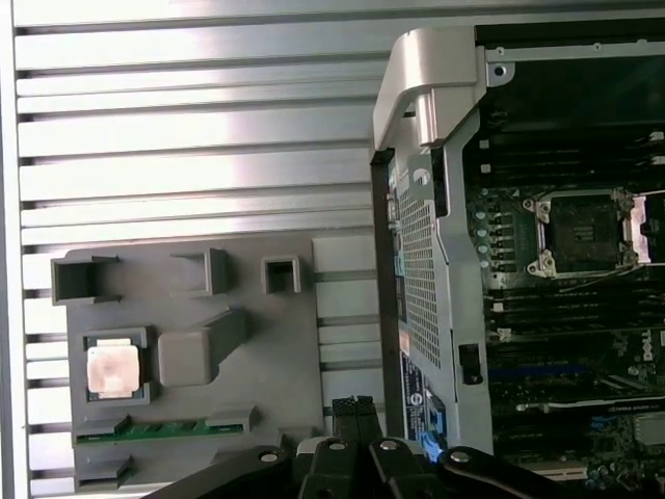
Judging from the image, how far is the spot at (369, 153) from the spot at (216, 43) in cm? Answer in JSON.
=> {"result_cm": 17.4}
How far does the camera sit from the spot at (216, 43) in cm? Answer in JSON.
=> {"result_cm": 37.4}
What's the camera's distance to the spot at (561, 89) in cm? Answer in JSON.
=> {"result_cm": 26.0}
